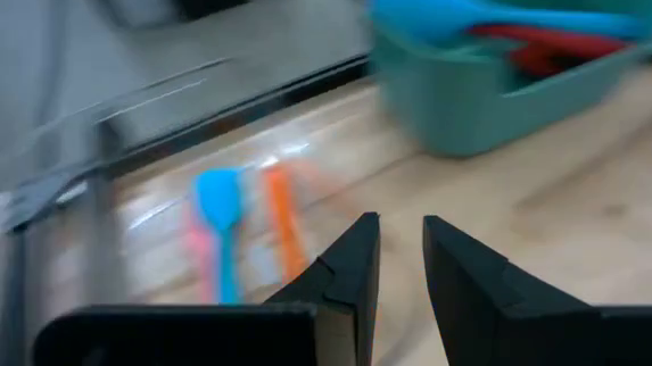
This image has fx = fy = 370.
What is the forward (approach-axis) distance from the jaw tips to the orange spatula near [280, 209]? 190 mm
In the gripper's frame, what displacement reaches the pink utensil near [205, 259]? 140 mm to the left, 116 mm down and 153 mm forward
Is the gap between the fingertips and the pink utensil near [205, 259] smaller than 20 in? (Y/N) Y
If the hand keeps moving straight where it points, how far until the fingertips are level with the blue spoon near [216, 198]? 192 mm
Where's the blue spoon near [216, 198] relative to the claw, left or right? left
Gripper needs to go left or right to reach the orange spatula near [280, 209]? left
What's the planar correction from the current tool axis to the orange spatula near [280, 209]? 86 mm to the left and 90 mm down
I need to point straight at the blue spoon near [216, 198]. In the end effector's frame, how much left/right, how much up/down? 141 mm to the left and 80 mm down
